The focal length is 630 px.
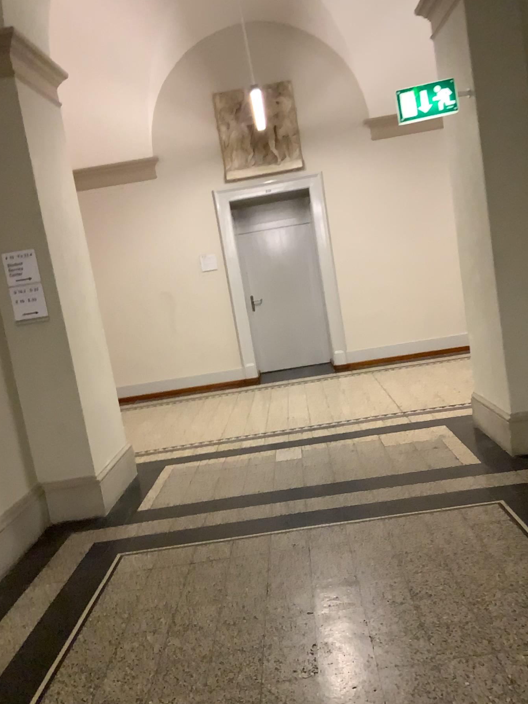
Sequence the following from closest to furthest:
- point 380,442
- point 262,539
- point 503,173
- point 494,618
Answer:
point 494,618
point 262,539
point 503,173
point 380,442

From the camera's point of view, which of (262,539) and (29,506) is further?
(29,506)

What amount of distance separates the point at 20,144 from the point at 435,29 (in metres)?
2.91

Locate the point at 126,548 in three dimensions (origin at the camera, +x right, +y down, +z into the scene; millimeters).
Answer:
(-741, 1056, 3394)

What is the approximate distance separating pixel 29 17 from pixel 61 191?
1106 millimetres

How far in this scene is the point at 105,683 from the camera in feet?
7.47

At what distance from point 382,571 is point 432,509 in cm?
68

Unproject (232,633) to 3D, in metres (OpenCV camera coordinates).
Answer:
(-0.12, 1.10, 2.45)

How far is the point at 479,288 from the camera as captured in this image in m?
4.14

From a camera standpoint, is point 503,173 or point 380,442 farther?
point 380,442

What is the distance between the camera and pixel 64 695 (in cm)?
225

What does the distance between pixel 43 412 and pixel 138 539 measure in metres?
1.08

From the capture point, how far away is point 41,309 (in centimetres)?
394

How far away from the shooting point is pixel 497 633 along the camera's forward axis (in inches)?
86.8

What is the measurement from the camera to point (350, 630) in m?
2.35

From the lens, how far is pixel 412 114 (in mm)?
3967

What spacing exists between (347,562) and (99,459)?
6.77 ft

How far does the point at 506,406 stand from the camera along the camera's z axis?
12.6 feet

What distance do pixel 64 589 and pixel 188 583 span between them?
62 cm

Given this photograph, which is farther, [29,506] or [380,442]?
[380,442]

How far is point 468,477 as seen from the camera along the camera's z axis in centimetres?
365

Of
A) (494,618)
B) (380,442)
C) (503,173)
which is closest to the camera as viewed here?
(494,618)

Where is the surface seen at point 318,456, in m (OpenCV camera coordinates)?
(0.38, 0.74, 4.45)
